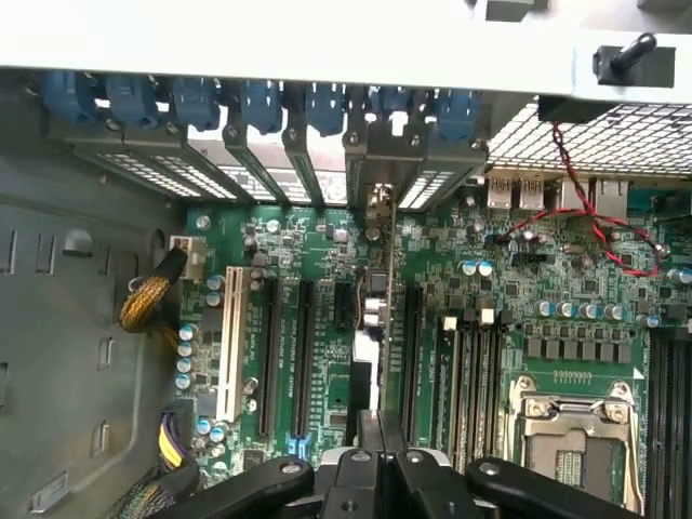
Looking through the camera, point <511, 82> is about 10.1 centimeters away.
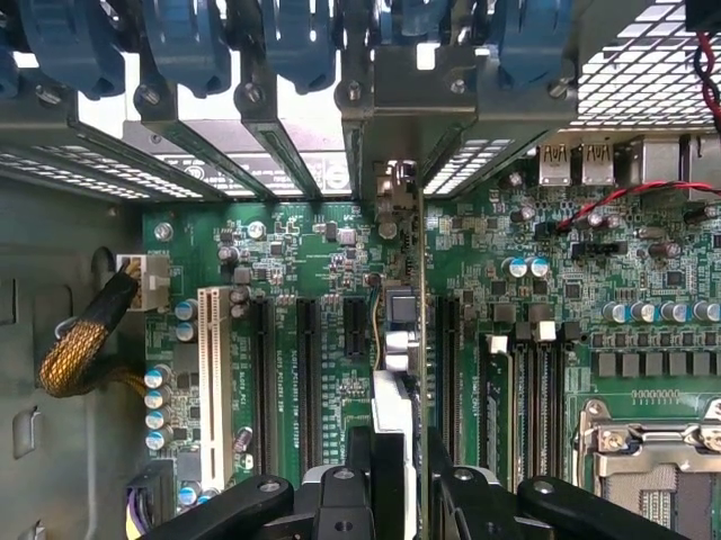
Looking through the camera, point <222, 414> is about 19.0 centimeters away.
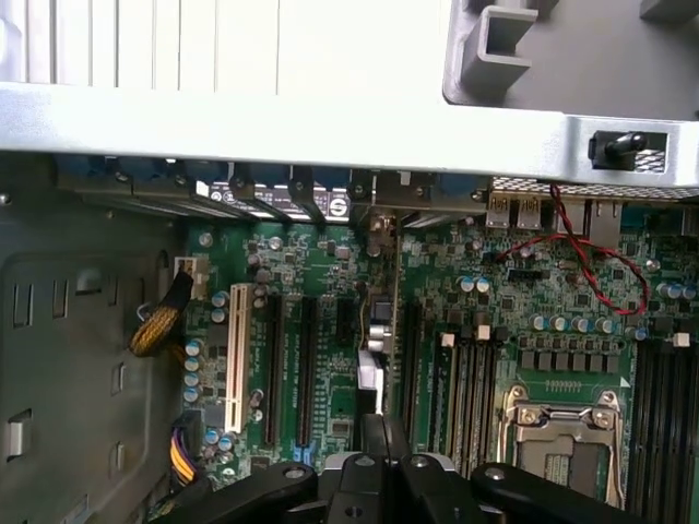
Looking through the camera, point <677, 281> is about 26.0 centimeters away.
